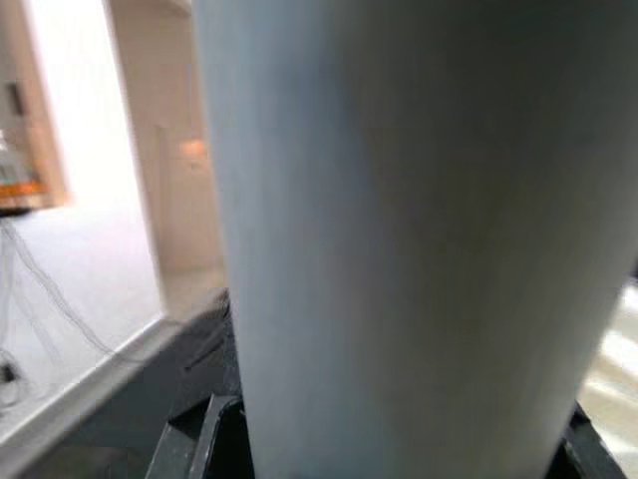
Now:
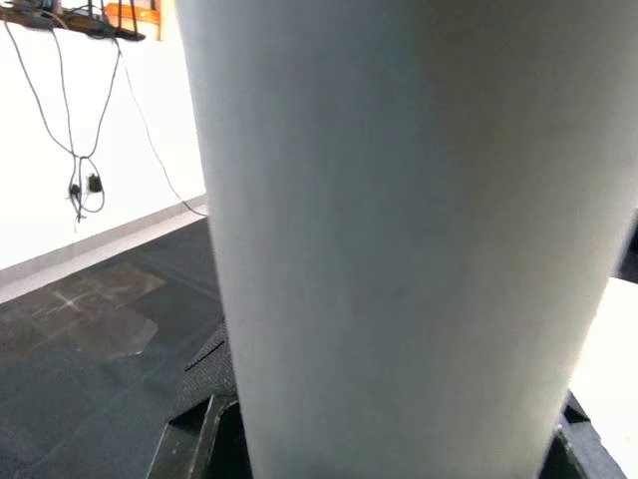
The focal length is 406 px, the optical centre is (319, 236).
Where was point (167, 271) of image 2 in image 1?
[129, 435]
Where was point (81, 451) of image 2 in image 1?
out of view
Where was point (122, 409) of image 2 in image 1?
out of view
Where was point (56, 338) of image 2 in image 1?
out of view
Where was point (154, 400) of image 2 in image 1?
out of view
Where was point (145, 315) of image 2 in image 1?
out of view
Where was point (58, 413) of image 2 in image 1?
out of view
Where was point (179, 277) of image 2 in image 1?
[144, 436]
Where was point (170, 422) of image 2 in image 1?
on the gripper
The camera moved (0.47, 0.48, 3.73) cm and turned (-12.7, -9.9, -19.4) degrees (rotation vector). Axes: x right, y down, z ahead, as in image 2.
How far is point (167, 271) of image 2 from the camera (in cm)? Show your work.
In image 1: (129, 435)
Lens distortion: small
With the camera's turn undone = (129, 435) rotated by (12.7, 9.9, 19.4) degrees = (183, 273)
Disparity in x = 183 - 167 = 16 px
Pixels from centre = 183 - 319 = -136 px
Depth = (focal length × move right - pixels from centre × move ahead) / disparity = (406 × 0.47 - (-136) × 3.73) / 16 = (190.82 - (-507.28)) / 16 = 698.1 / 16 = 43.6 cm
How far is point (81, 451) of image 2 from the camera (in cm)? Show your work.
In image 1: out of view, so can't triangulate
Estimated depth ≈ 24.6 cm
